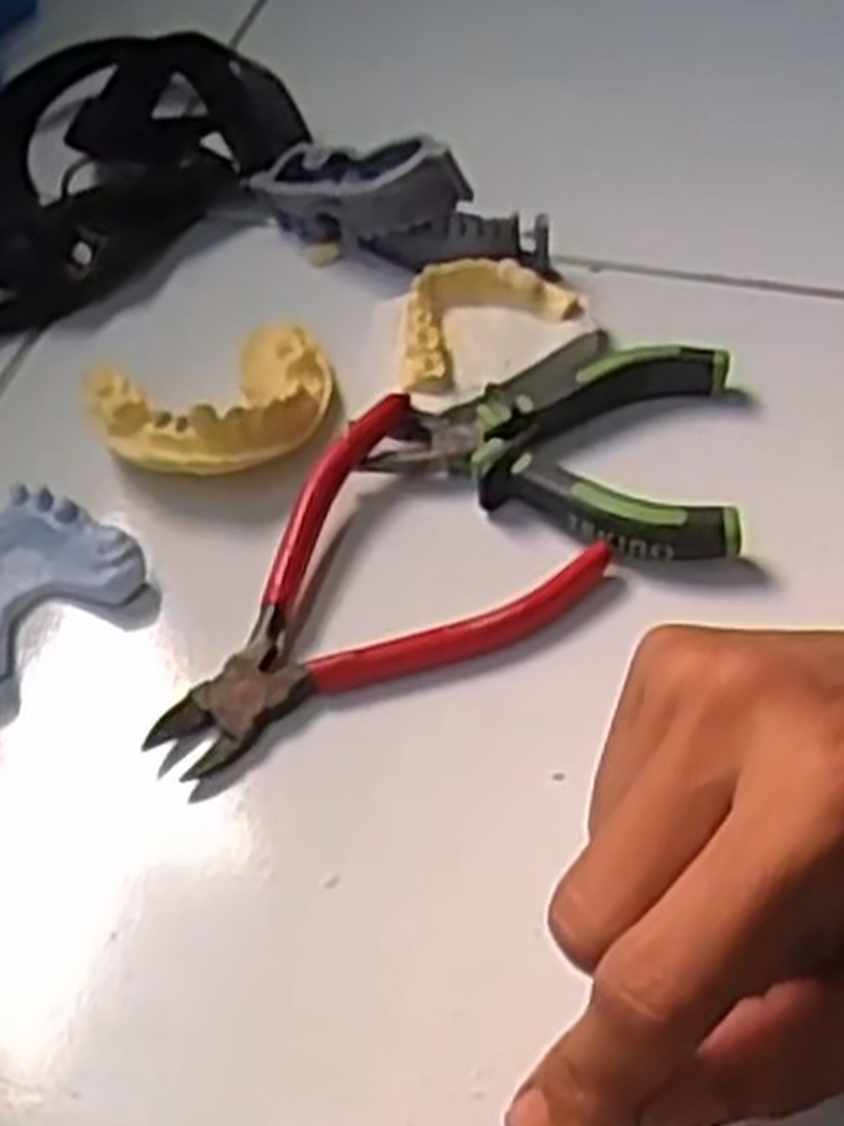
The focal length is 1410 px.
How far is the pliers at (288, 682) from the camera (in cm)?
38.0
